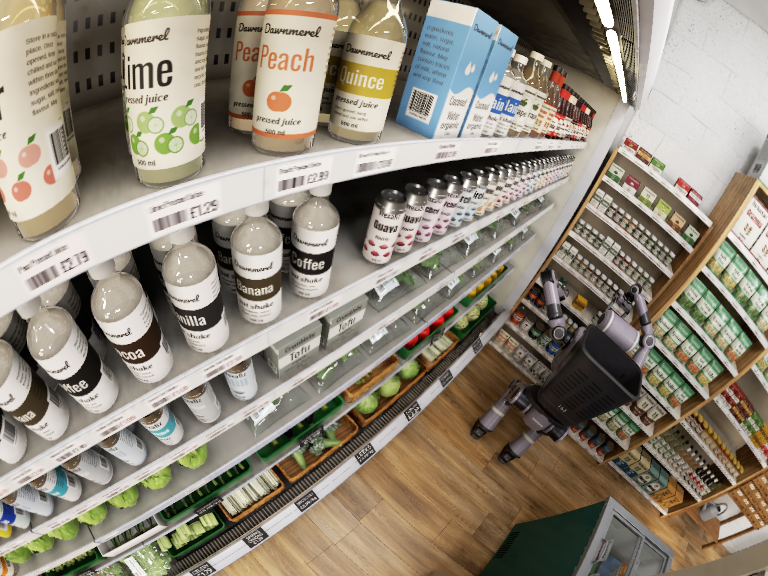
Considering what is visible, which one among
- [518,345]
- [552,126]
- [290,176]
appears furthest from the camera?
[518,345]

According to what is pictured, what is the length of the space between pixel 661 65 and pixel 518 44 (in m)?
1.01

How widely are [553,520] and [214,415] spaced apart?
5.817 feet

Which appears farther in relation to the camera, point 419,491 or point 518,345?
point 518,345

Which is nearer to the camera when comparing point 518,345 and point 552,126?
point 552,126

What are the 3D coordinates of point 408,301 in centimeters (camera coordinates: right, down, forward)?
(6.4, 3.5, 81.5)

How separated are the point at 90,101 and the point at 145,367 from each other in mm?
521

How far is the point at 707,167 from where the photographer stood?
1073mm

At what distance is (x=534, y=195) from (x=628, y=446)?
2.16m

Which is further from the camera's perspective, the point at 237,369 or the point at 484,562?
the point at 484,562

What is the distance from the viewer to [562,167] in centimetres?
132.2

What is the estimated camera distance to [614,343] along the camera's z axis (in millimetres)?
1169

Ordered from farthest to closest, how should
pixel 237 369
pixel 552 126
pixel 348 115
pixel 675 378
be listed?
pixel 675 378 → pixel 552 126 → pixel 237 369 → pixel 348 115

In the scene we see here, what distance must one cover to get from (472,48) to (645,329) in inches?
64.68

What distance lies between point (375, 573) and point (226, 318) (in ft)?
5.81

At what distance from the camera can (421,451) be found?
6.066ft

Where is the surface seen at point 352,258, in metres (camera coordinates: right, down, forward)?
(-0.058, -0.054, 0.571)

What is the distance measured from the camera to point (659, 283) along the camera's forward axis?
4.886 ft

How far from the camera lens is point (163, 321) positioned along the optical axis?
1.242 feet

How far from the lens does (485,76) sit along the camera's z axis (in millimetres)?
397

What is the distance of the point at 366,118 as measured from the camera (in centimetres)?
31.2

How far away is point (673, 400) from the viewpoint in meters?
1.37

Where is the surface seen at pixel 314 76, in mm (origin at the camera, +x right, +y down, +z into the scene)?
(-61, -186, 229)
